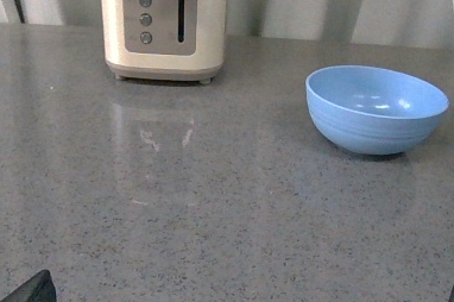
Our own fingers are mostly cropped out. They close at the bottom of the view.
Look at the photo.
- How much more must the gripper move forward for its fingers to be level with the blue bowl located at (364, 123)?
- 306mm
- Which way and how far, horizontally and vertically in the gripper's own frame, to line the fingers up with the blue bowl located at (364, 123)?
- Right 130mm, down 86mm
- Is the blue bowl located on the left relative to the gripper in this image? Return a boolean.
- False
